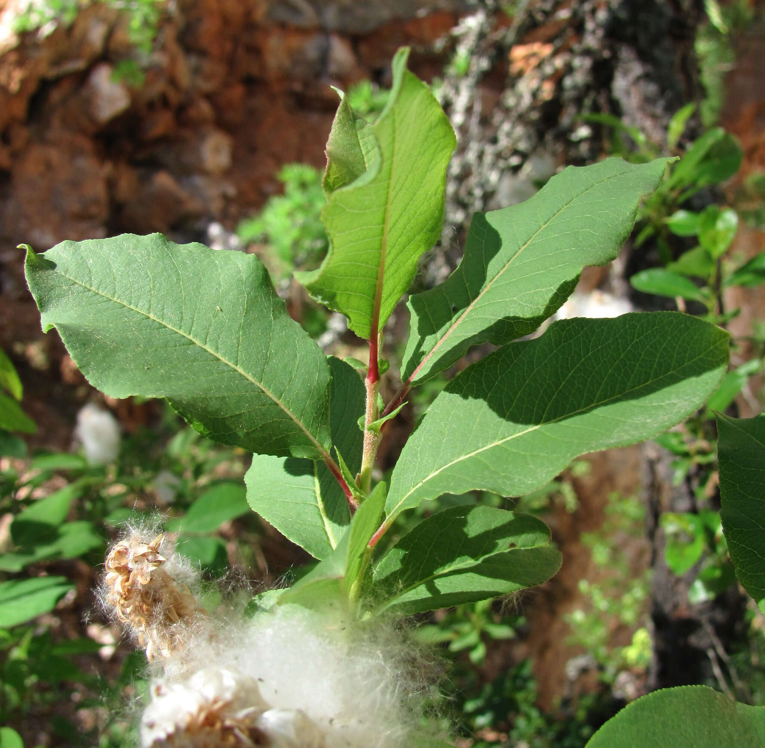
The real-world width of the sunlit leaf at (189,337) is close to 2.7 cm.
The longest measurement of the red stem at (342,483) is around 1.1 cm.
A ruler laid along the green leaf at (559,404) would read about 5.7 cm.
